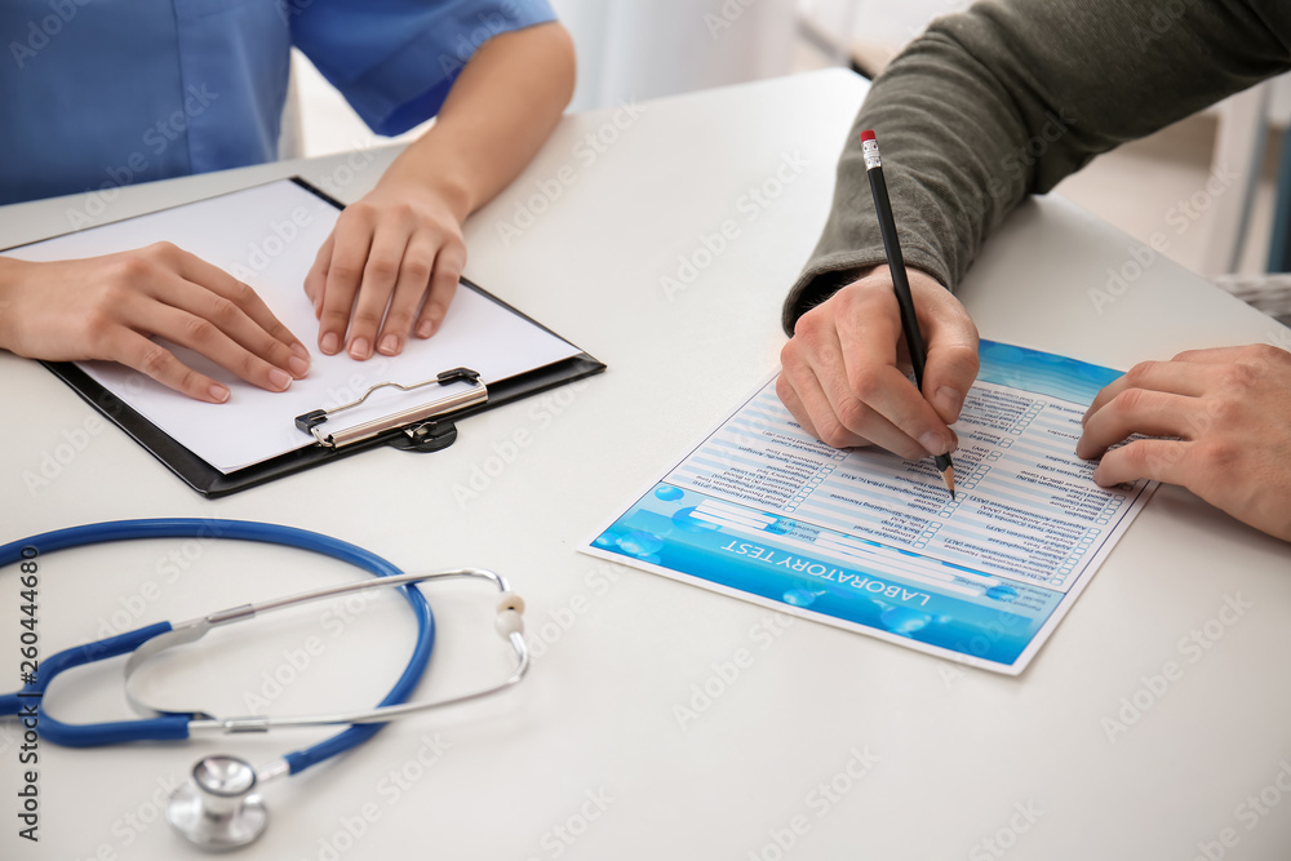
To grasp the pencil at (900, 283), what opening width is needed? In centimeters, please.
Roughly 0.8 centimetres.
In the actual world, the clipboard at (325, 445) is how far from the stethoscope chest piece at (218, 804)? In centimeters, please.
Roughly 22.5 centimetres.
